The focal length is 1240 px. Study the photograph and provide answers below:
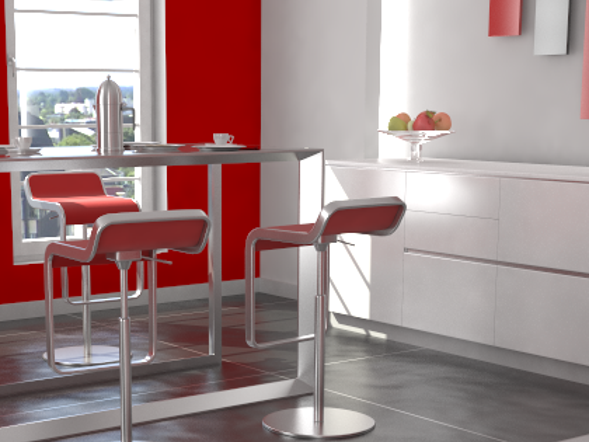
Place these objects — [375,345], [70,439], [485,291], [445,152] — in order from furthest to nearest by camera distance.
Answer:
1. [445,152]
2. [375,345]
3. [485,291]
4. [70,439]

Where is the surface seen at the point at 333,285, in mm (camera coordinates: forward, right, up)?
(6527, 201, -339)

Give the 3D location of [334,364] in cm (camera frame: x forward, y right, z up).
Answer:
(569, 18, -66)

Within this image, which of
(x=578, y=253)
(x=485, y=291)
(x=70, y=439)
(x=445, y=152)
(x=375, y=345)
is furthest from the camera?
(x=445, y=152)

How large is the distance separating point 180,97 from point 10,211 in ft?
4.14

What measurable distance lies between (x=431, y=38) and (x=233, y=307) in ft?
6.12

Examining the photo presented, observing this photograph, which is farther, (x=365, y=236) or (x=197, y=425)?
(x=365, y=236)

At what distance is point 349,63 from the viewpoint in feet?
23.1

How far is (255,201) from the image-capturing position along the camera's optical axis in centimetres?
775

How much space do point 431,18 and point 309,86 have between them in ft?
2.85

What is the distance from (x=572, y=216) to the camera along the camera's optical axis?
5.29m

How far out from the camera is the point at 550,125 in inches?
246

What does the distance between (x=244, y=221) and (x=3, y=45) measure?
1.88 m

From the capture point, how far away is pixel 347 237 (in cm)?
642

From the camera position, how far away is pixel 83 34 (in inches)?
278

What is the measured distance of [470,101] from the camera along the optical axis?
21.8 feet

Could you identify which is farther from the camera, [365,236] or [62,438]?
[365,236]

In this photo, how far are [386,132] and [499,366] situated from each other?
4.47 ft

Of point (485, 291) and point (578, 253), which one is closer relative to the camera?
point (578, 253)

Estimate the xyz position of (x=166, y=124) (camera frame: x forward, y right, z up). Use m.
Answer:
(7.29, -0.75, 0.56)

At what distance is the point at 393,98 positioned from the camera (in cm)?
710

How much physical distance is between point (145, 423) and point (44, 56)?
2.96 metres

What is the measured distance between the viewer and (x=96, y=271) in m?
7.07
